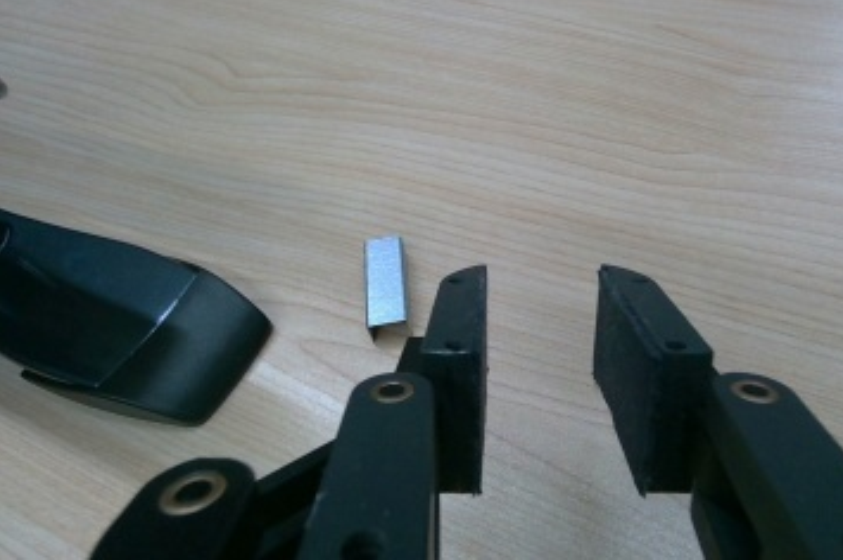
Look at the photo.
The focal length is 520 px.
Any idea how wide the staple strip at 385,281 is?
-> 1.2 cm
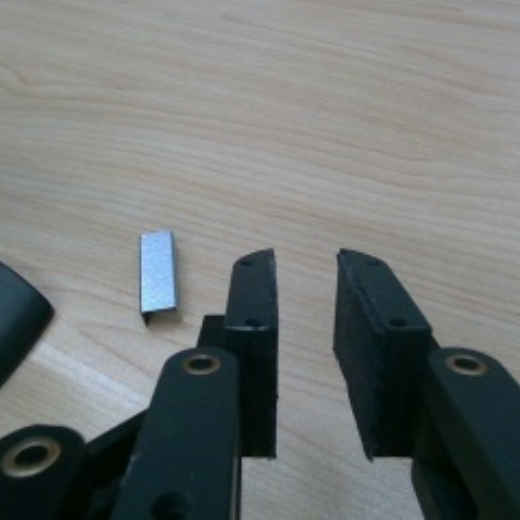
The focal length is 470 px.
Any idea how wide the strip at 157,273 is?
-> 1.2 cm
